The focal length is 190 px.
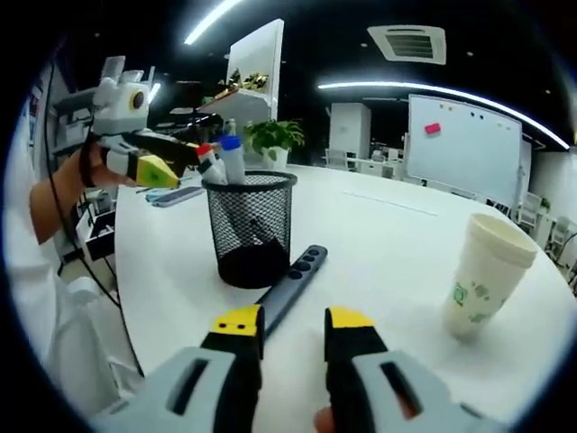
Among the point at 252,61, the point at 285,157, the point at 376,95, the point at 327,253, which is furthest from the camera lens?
the point at 376,95

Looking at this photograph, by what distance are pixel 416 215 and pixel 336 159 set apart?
3.205 metres

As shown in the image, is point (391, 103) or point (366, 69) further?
point (391, 103)

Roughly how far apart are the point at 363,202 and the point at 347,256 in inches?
11.36

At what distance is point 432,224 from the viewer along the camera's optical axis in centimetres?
35.1

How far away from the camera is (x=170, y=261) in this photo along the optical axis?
19.2 cm

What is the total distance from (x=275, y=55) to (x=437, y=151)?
137.7 centimetres

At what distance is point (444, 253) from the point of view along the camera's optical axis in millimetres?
230

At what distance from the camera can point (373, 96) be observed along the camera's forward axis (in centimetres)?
442.7

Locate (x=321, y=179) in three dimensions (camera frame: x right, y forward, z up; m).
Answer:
(0.102, 0.788, 0.157)

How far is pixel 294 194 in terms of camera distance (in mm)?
529

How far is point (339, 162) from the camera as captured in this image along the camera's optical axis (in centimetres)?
336.6

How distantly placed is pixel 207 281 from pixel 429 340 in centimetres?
21.2

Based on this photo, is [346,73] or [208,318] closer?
[208,318]

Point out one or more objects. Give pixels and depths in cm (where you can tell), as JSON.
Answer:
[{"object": "paper cup", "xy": [483, 274]}, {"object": "dark laser pointer", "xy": [293, 287], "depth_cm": 15.8}, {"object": "holder", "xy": [251, 225], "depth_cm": 14.7}]

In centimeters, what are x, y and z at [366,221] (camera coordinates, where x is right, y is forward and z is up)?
(13.4, 35.1, -0.8)

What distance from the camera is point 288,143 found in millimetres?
1034

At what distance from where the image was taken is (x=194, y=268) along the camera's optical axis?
0.188 meters
